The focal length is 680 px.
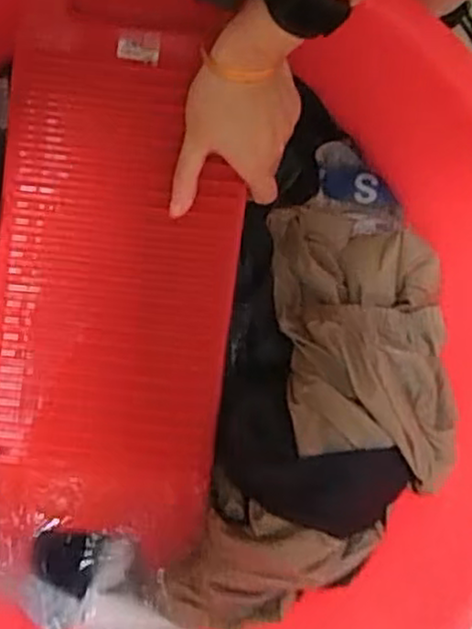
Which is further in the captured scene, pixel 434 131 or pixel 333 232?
pixel 333 232

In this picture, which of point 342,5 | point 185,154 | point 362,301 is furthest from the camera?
point 362,301

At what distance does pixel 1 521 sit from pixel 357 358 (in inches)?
11.83

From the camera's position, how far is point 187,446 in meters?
0.56

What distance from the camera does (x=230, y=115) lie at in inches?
18.19

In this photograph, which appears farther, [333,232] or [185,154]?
[333,232]

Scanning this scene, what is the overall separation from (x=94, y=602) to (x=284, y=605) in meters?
0.14

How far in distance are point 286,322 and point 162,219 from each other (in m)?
0.13

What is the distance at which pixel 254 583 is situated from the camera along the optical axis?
1.806 ft

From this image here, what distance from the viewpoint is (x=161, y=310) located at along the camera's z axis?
1.810 feet

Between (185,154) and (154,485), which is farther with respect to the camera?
(154,485)

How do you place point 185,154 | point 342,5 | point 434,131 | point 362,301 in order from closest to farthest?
point 342,5 → point 185,154 → point 434,131 → point 362,301

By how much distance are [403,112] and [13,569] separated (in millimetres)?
460

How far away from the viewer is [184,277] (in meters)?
0.54

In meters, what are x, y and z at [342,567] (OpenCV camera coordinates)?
(0.072, 0.177, 0.562)

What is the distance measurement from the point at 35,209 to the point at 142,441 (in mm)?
202

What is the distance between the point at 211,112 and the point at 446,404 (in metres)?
0.28

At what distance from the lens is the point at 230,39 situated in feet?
1.36

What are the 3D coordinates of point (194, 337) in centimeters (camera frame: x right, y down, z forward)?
(-3.4, 1.6, 55.5)

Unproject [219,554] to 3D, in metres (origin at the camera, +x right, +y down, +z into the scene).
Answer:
(-0.016, 0.174, 0.563)

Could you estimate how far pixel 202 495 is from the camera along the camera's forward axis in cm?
57.1

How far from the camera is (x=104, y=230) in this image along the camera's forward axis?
531 mm

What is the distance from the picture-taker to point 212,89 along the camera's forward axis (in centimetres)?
45.7
